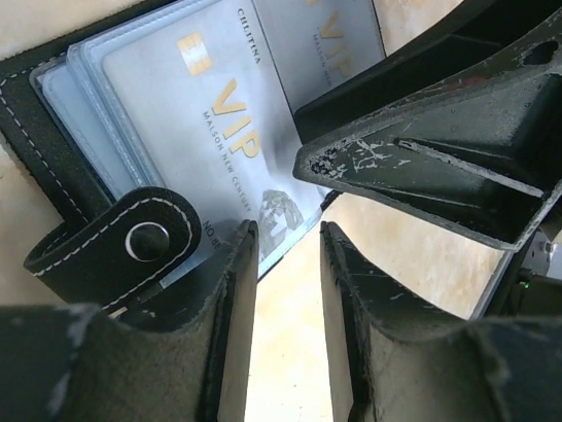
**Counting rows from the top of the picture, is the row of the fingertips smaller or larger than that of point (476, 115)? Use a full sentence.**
The row number is larger for the fingertips.

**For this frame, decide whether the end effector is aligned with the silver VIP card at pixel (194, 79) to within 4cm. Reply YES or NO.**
NO.

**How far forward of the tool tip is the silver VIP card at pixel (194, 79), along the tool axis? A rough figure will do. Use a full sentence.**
Along where the gripper points, the separation between its tips and the silver VIP card at pixel (194, 79) is 1in.

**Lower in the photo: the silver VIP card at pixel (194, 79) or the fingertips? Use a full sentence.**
In the photo, the fingertips appear lower than the silver VIP card at pixel (194, 79).

